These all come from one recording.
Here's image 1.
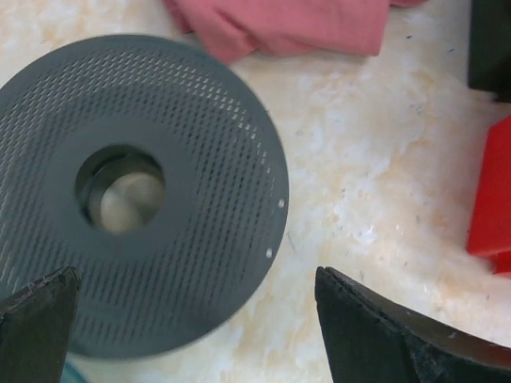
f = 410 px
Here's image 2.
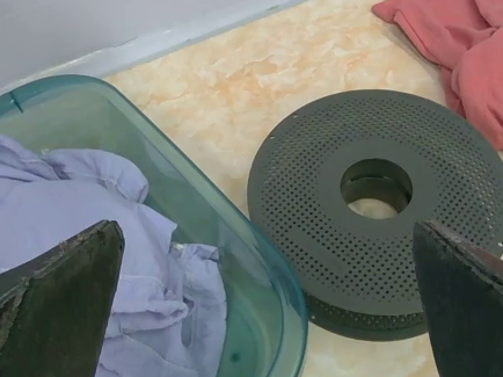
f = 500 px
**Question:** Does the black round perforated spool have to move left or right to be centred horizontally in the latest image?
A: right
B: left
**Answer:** B

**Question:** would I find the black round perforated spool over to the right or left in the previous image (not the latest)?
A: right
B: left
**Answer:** B

